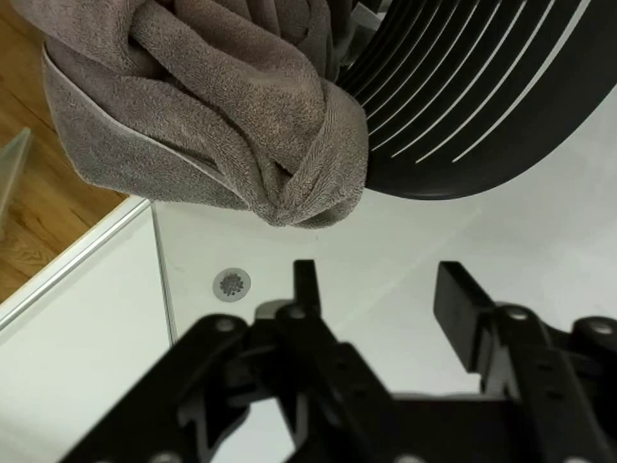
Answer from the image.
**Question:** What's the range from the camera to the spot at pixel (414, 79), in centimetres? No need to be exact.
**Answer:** 48 centimetres

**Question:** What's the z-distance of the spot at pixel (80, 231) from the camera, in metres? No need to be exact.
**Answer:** 1.20 metres

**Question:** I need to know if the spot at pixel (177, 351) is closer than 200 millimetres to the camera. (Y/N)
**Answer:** Y

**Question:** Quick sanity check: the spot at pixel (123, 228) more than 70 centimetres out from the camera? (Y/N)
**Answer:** Y

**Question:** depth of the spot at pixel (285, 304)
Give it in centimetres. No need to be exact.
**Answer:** 13 centimetres

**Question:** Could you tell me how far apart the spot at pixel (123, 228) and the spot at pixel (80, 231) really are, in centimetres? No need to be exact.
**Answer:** 19 centimetres

